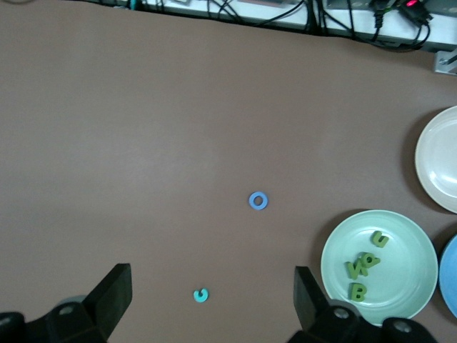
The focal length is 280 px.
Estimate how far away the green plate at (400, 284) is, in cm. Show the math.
True span ~ 19.4 cm
Opposite edges: (331, 234), (430, 296)
Span in the image = sqrt((430 - 331)**2 + (296 - 234)**2) = 117 px
Distance = focal length * true span / span in the image = 280 * 19.4 / 117 = 46.4 cm
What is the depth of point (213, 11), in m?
0.550
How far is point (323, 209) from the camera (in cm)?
51.0
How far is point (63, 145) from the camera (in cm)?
53.9
